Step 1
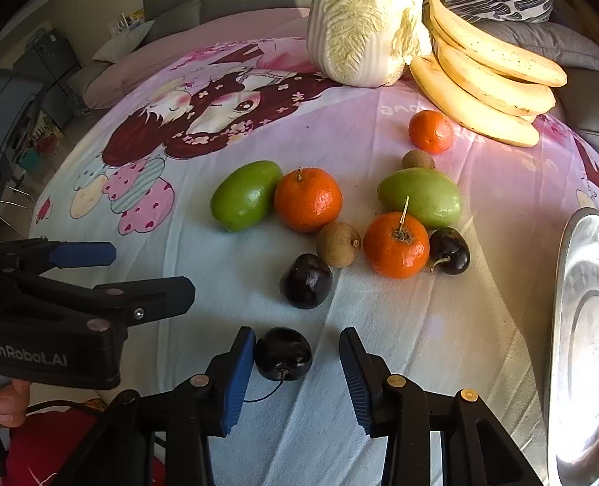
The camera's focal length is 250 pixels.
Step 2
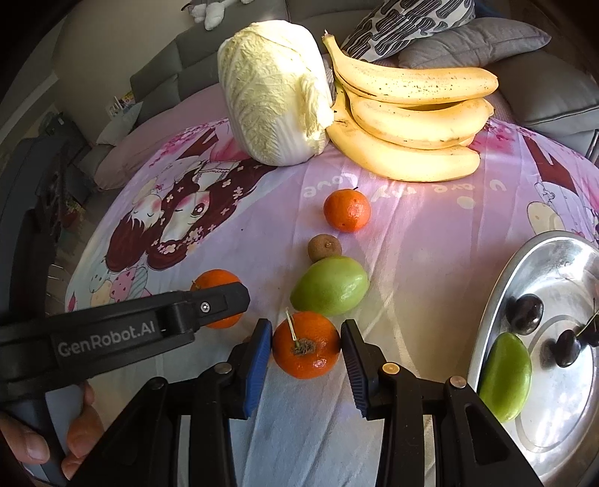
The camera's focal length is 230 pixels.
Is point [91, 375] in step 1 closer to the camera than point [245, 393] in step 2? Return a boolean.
True
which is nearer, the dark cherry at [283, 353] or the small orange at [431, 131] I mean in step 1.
dark cherry
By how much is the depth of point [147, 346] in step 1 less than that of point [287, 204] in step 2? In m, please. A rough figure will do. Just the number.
0.09
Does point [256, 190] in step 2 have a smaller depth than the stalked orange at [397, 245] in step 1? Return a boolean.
False
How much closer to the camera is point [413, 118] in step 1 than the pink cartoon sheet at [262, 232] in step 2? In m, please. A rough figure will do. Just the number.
0.05
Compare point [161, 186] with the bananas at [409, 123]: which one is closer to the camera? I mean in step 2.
bananas at [409, 123]
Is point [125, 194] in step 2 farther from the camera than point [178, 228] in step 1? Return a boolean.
True
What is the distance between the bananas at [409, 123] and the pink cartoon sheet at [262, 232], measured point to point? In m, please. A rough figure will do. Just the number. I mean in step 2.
0.17
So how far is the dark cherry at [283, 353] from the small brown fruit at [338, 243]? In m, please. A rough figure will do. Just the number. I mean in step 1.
0.06
